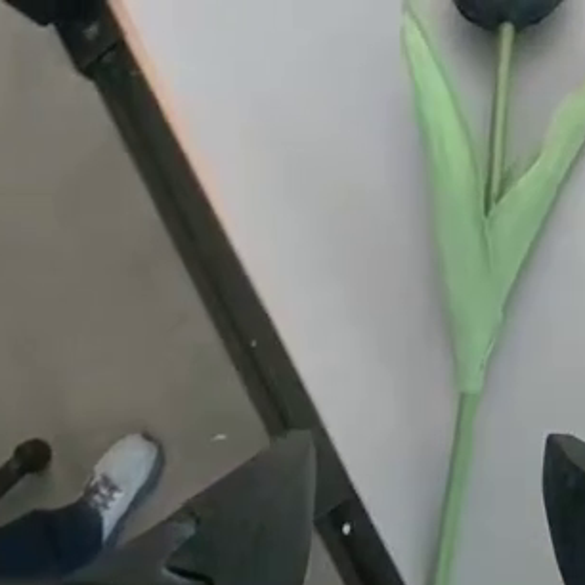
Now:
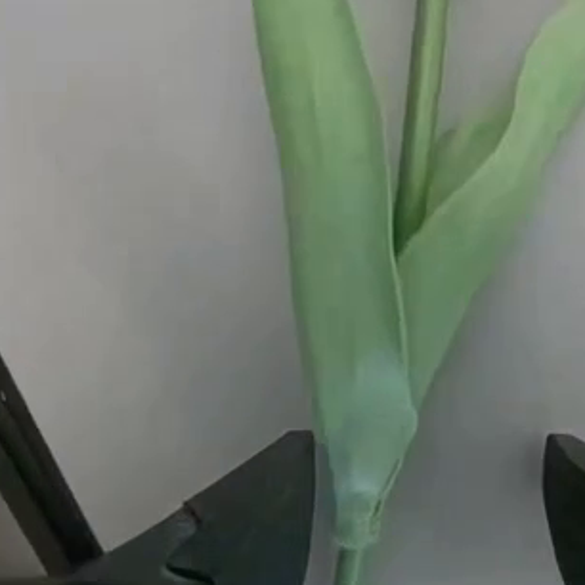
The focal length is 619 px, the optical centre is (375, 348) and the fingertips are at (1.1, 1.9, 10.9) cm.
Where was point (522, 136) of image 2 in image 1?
[551, 155]
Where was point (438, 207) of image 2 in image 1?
[511, 186]
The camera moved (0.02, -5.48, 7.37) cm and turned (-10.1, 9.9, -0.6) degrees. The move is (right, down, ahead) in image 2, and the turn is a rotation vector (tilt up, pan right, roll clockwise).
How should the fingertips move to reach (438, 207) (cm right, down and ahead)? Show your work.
Match in image 1: (511, 186)
Lens distortion: small
Without the rotation = (511, 186) rotated by (10.1, -9.9, 0.6) degrees = (409, 69)
Shift in y = 69 - 207 = -138 px
Pixels from centre = 69 - 348 = -279 px
Depth = (focal length · move down - pixels from centre · move ahead) / shift = (619 · (-5.48) - (-279) · 7.37) / (-138) = (-3392.12 - (-2056.23)) / (-138) = -1335.89 / (-138) = 9.7 cm
Right of the camera = (x - centre x) · depth / focal length = (438 - 375) · 9.7 / 619 = 1.0 cm
Down from the camera = (y - centre y) · depth / focal length = (207 - 348) · 9.7 / 619 = -2.2 cm
Offset = (right, down, depth) - fingertips = (1.0, -2.2, 9.7) - (1.1, 1.9, 10.9) = (-0.1, -4.1, -1.2) cm
Would the fingertips close on that exact spot? no
